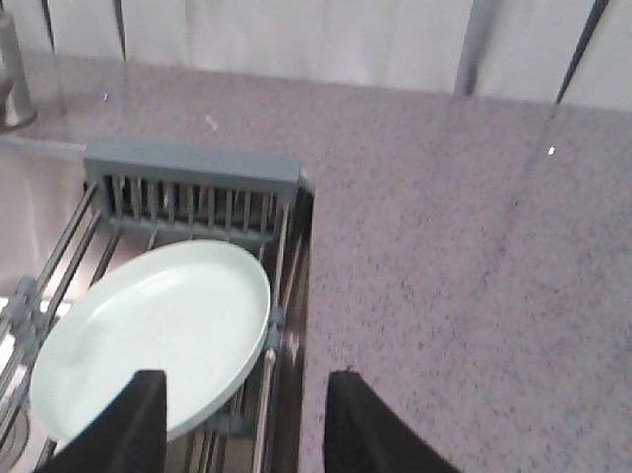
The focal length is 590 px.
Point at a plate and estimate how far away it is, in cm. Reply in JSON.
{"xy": [183, 309], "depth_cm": 45.3}
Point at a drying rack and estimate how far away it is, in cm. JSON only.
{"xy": [162, 190], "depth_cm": 54.6}
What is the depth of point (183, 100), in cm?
60.8
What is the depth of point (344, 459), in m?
0.102
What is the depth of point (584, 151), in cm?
55.8
